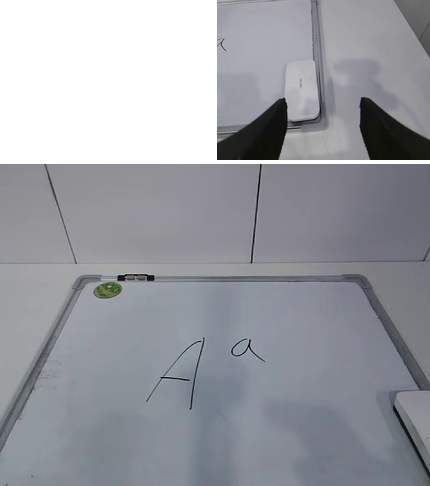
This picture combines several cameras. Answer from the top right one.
1. What's the approach-axis offset to the smooth white oblong plastic eraser at column 301, row 90 from the fingertips, in centimetres? Answer in a sentence.
The axial distance from the jaws to the smooth white oblong plastic eraser at column 301, row 90 is 16.5 centimetres.
2. To center the gripper on the smooth white oblong plastic eraser at column 301, row 90, go left or right? Answer in a sentence.
From the hand's current position, the smooth white oblong plastic eraser at column 301, row 90 is to the left.
